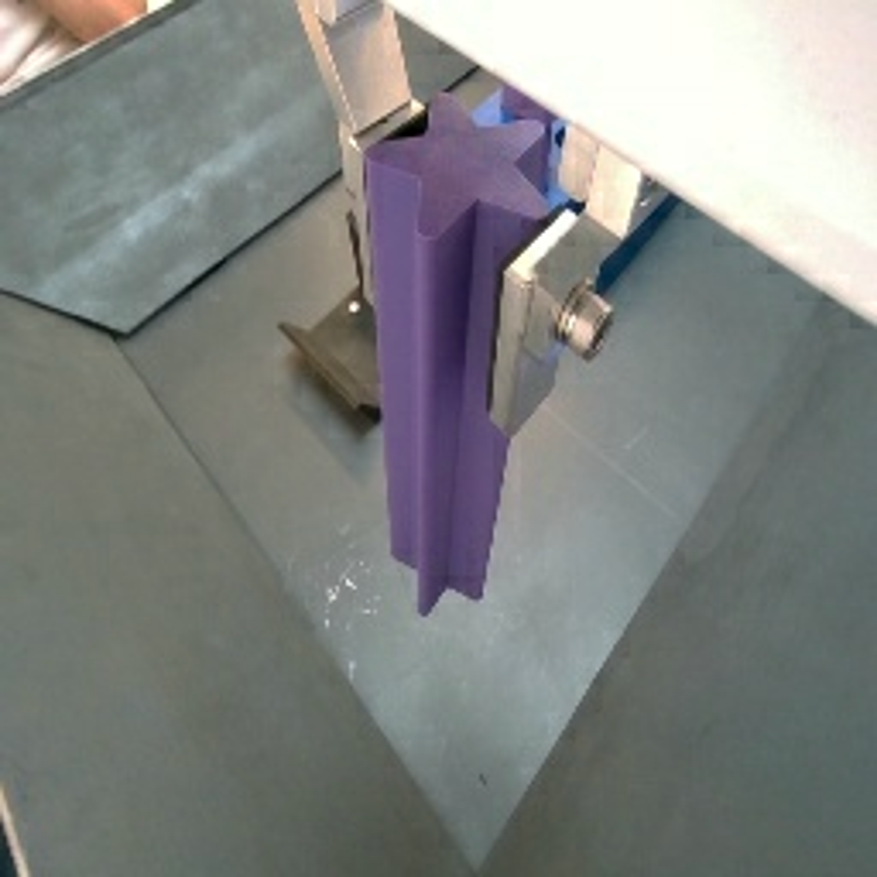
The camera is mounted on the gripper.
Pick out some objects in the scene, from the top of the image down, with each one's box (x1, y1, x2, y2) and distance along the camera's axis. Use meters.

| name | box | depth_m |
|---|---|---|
| blue plastic part | [473, 89, 678, 295] | 0.634 |
| black metal bracket | [281, 212, 380, 421] | 0.540 |

